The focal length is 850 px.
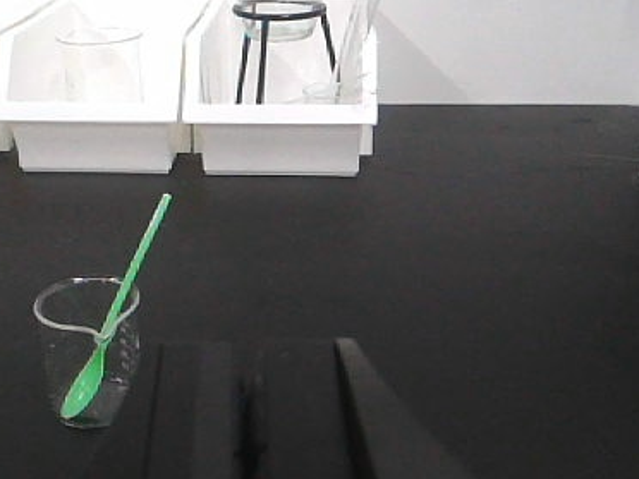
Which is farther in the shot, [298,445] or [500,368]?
[500,368]

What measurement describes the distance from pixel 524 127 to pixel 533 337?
0.362 m

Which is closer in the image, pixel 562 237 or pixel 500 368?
pixel 500 368

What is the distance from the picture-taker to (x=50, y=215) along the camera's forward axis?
0.621 metres

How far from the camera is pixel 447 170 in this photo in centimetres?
71.5

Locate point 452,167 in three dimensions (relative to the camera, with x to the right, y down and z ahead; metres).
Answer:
(0.111, -0.061, 0.724)

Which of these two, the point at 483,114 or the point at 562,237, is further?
the point at 483,114

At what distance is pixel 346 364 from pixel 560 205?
0.587 meters

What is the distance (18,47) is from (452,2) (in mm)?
423

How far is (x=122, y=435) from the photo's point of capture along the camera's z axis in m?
0.095

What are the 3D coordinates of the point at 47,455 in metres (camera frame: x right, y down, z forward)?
(-0.125, 0.099, 0.388)

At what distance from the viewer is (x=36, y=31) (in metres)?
0.723

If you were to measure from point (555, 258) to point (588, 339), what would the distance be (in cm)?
9.6

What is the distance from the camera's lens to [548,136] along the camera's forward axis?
0.801 metres

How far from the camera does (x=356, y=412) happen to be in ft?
0.321

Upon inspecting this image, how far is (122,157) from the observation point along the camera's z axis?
0.688 meters

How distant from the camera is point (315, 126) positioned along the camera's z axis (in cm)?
66.0

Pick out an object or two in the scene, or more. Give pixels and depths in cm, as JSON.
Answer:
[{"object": "green spoon", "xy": [127, 285], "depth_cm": 40.8}]
